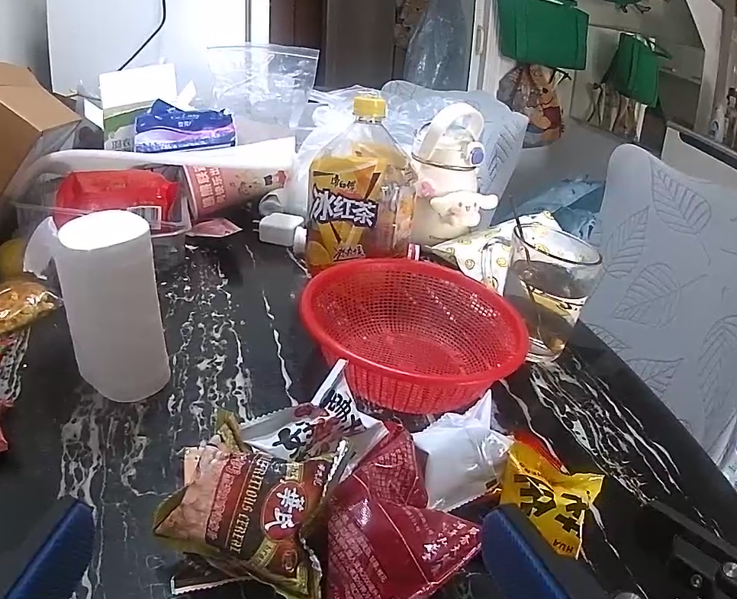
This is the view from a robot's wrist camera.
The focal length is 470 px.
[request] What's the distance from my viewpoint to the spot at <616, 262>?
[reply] Maybe 68.6 centimeters.
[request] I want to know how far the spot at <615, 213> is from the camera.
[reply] Close to 69.2 centimeters.
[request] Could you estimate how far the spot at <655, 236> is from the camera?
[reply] Around 63.7 centimeters.
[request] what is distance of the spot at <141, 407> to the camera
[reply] 30.7 centimeters from the camera.
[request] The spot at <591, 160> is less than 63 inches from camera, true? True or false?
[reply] False
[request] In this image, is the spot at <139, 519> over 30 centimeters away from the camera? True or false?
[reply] False
